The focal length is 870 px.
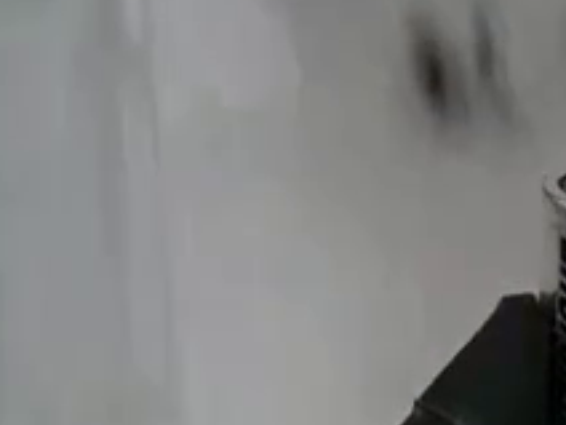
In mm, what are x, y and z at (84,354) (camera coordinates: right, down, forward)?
(-59, 44, 293)

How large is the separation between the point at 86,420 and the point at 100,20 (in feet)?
0.64

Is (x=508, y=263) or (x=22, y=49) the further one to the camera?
(x=22, y=49)

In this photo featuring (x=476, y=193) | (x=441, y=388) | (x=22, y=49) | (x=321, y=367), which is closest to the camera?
(x=441, y=388)

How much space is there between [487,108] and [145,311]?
0.14 meters

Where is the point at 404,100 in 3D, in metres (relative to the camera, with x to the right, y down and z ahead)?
(0.049, -0.044, 0.341)

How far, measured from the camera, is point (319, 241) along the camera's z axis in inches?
11.95

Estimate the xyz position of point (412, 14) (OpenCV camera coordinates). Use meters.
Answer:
(0.057, -0.086, 0.374)

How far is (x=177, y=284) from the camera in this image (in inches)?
11.96

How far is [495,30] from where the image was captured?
0.36 meters

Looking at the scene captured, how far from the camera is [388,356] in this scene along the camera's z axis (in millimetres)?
269

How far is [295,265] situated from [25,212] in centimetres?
10.2

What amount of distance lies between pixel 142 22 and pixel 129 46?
16mm

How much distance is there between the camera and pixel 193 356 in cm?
28.4

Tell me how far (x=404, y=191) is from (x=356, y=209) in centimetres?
1.9

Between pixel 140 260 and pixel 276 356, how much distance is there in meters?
0.06

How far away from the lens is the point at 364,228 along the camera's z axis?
0.994ft

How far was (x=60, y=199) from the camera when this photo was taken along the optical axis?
13.37 inches

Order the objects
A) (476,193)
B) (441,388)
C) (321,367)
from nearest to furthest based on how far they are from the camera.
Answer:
(441,388)
(321,367)
(476,193)

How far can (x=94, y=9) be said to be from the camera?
1.354ft

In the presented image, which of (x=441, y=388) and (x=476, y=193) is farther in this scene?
(x=476, y=193)

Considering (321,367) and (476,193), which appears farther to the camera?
(476,193)

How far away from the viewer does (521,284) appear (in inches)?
10.84
